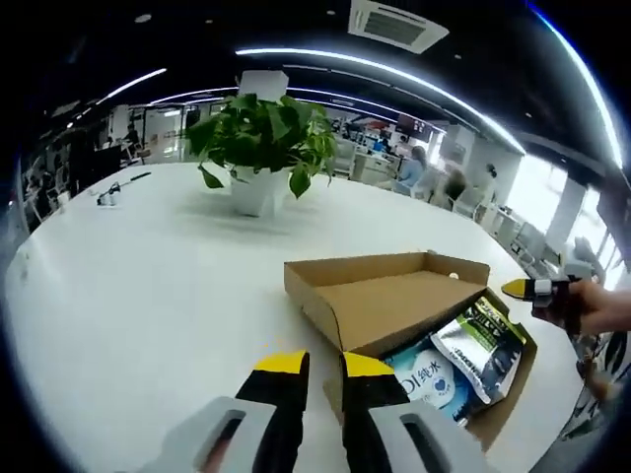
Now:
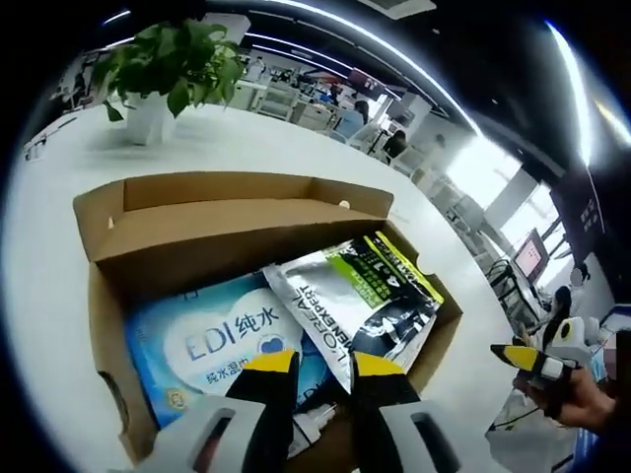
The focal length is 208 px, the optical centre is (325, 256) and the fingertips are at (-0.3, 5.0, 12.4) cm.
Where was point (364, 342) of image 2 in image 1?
[487, 374]
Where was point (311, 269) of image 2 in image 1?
[453, 333]
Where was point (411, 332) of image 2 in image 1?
[510, 364]
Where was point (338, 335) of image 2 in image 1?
[474, 372]
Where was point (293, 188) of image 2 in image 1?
[412, 264]
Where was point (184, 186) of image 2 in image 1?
[338, 271]
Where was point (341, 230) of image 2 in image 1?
[463, 302]
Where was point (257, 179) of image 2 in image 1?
[389, 261]
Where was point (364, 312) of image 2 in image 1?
[486, 356]
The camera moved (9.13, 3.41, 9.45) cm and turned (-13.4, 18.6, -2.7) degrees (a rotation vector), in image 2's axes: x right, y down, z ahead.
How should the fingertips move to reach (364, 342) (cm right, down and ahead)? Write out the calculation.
Same point in image 1: (487, 374)
Lens distortion: too large to triangulate
Depth by eye ~ 14.3 cm
Right of the camera ~ 2.9 cm
Down from the camera ~ 6.3 cm
Offset = (right, down, depth) - fingertips = (2.9, 6.3, 14.3) - (-0.3, 5.0, 12.4) = (3.2, 1.3, 1.9) cm
If I closed now, would that point be between the fingertips? no
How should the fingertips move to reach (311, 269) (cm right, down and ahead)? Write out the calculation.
Same point in image 1: (453, 333)
Lens distortion: too large to triangulate
Depth by eye ~ 17.7 cm
Right of the camera = (x - centre x) * depth / focal length = (311 - 325) * 17.7 / 208 = -1.2 cm
Down from the camera = (y - centre y) * depth / focal length = (269 - 256) * 17.7 / 208 = 1.1 cm
Offset = (right, down, depth) - fingertips = (-1.2, 1.1, 17.7) - (-0.3, 5.0, 12.4) = (-0.9, -3.9, 5.3) cm
If I closed now, would that point be between the fingertips? no
